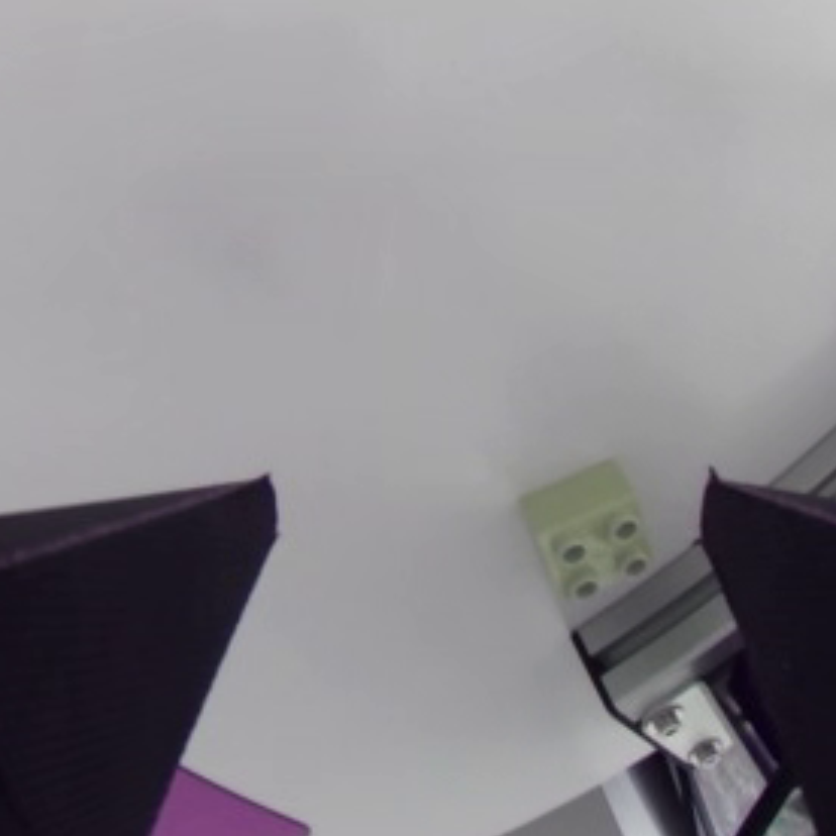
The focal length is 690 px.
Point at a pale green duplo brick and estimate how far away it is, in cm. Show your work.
Position in the image: (586, 516)
Edges: (543, 553), (636, 510)
Size in the image = sqrt((636 - 543)^2 + (553 - 510)^2) = 102 px
Actual size: about 2.9 cm
Distance = focal length * actual size / size in the image = 690 * 2.9 / 102 = 19.6 cm
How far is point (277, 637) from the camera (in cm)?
20.0
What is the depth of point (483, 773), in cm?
25.2
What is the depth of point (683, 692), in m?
0.19
